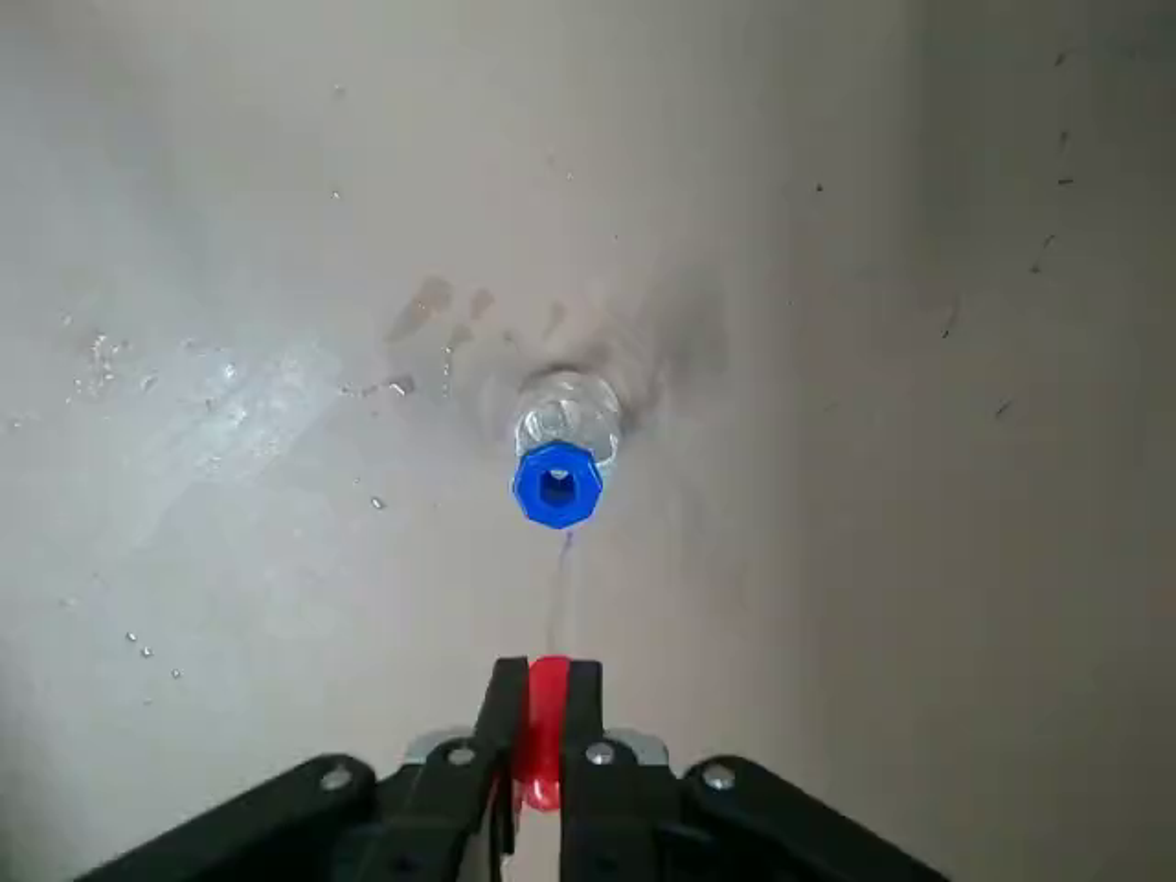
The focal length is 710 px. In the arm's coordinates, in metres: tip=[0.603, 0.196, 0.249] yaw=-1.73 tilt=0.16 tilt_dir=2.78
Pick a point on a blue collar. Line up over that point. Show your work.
Blue collar: pixel (555, 482)
Spot straight below the gripper: (580, 488)
Offset right in the picture ≈ -0.011 m
Offset up in the picture ≈ 0.000 m
Picture right, in the arm's axes = (cos(yaw), sin(yaw)) = (cos(-1.73), sin(-1.73)) = (-0.159, -0.987)
Picture up, in the arm's axes = (-sin(yaw), cos(yaw)) = (0.987, -0.159)
Move = offset right × picture right + offset up × picture up = -0.011 × (-0.159, -0.987) + 0.000 × (0.987, -0.159) = (0.002, 0.011) m
Target = tip + move = (0.603, 0.196) + (0.002, 0.011) = (0.605, 0.207) m
Length of the move = √(0.002² + 0.011²) = 0.011 m
Lined up before moving (within 0.02 m)? 0.011 < 0.02, so yes
